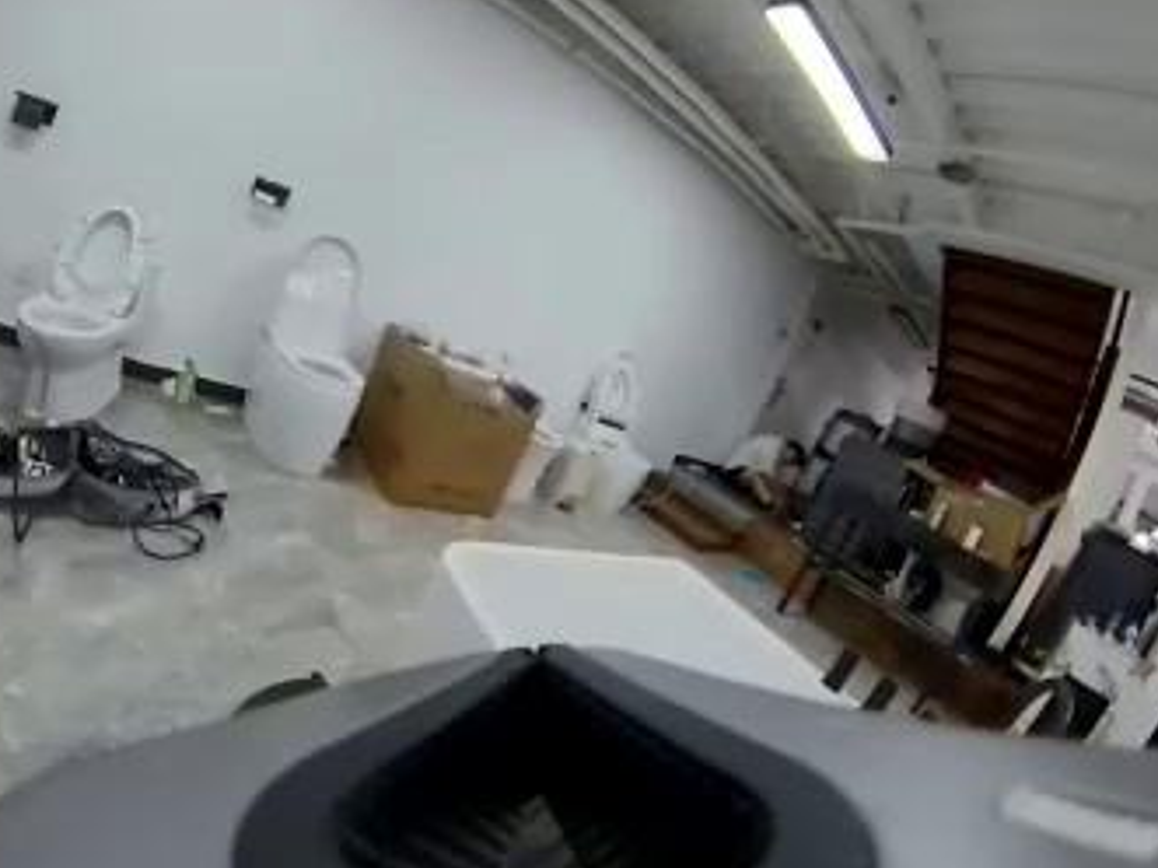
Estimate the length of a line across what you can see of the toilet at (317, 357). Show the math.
True size ≈ 42.1 cm
Opposite edges: (260, 341), (354, 368)
Size in pixels = √((354 − 260)² + (368 − 341)²) = 98 px
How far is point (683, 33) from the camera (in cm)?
263.0
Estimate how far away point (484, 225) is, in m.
2.798
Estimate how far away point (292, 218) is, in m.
2.308
